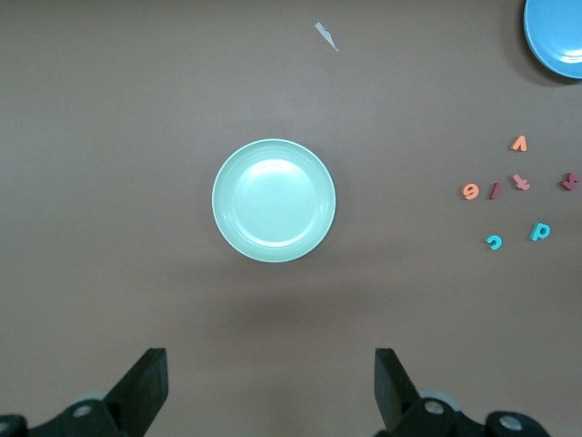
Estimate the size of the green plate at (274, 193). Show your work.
True span ≈ 19.6 cm
Edge pixels: (212, 200), (335, 200)
Apparent span = 335 - 212 = 123 px
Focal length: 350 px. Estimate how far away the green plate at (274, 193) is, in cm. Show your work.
Depth = focal length × true span / apparent span = 350 × 19.6 / 123 = 55.8 cm
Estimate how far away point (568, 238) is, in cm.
60.2
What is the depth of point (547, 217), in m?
0.597
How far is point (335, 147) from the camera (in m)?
0.577
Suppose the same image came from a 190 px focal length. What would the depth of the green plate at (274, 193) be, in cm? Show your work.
Depth = focal length × true span / apparent span = 190 × 19.6 / 123 = 30.3 cm
